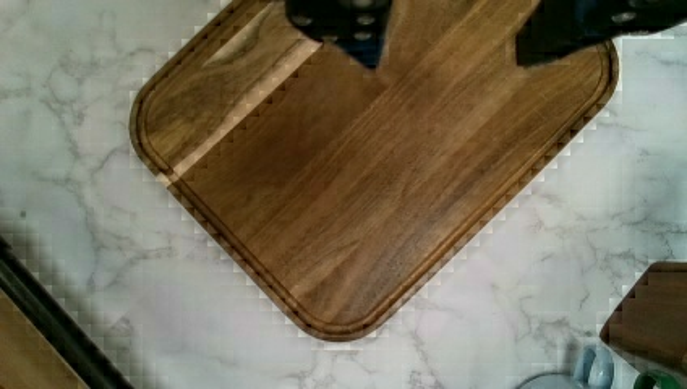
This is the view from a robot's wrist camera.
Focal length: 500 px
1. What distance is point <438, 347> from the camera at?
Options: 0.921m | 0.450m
0.450m
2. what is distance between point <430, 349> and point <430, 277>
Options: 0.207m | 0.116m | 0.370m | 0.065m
0.065m
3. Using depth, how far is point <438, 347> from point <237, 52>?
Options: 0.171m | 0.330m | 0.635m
0.330m
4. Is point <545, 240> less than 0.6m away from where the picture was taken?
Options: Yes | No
Yes
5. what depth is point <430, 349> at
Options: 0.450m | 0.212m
0.450m
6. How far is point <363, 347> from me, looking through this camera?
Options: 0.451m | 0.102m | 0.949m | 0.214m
0.451m
